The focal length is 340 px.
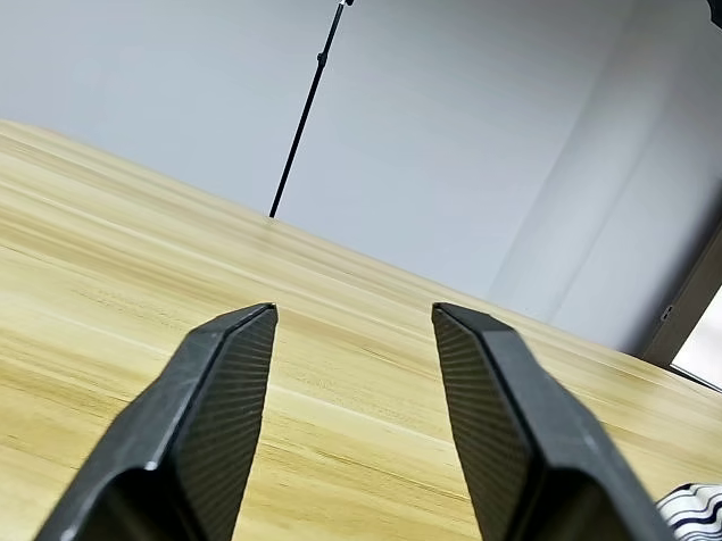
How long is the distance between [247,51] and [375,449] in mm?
1234

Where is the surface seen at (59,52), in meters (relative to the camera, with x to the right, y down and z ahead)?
(-0.927, -0.670, 1.076)

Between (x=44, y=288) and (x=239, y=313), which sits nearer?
(x=239, y=313)

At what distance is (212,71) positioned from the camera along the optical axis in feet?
3.62

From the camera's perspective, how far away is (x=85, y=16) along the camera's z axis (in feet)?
3.48

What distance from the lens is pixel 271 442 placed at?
16.5cm

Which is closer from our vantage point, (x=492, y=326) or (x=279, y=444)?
(x=492, y=326)

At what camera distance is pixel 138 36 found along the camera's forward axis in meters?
1.08

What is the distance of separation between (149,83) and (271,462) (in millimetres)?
1318

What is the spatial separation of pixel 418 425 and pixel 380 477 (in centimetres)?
6.4

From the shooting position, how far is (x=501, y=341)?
0.226 feet

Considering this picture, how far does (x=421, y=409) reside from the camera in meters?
0.25

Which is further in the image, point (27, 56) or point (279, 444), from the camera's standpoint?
point (27, 56)

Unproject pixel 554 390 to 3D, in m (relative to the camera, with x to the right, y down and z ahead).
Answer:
(0.034, 0.021, 0.060)

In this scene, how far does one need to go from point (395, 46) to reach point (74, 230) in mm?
1074

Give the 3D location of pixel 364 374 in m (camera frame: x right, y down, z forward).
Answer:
(0.003, 0.082, 0.268)

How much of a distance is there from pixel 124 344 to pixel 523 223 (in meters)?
1.27

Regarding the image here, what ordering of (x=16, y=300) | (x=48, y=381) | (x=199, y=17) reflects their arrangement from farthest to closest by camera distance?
(x=199, y=17) → (x=16, y=300) → (x=48, y=381)

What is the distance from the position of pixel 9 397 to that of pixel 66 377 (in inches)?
0.90

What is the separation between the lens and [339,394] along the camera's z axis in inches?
8.93

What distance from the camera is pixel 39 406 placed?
0.438ft

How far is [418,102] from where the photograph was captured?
1.13 meters

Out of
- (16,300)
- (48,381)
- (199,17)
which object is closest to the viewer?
(48,381)
